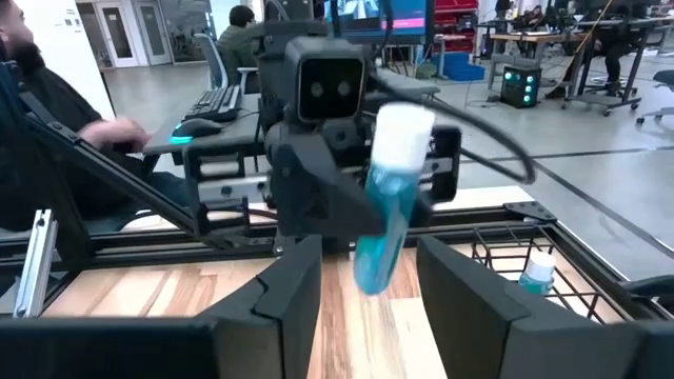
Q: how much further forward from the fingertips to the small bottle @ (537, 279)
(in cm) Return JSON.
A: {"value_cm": 18}
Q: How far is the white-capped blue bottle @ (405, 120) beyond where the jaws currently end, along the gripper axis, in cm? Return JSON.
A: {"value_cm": 3}
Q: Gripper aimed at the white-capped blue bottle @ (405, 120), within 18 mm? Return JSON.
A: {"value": false}
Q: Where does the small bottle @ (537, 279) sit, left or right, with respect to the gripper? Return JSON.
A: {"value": "right"}
